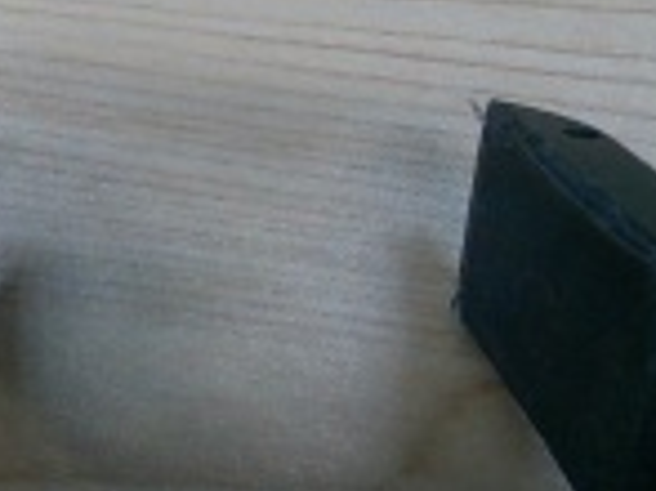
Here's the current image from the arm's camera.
The estimated depth of the spot at (394, 136) from the camera is 0.121m.
The spot at (109, 408) has a depth from the camera of 0.103m.
From the camera's viewpoint, the farther of the spot at (564, 176) and the spot at (341, 403) is the spot at (341, 403).
The scene depth at the spot at (394, 225) is 0.117m.
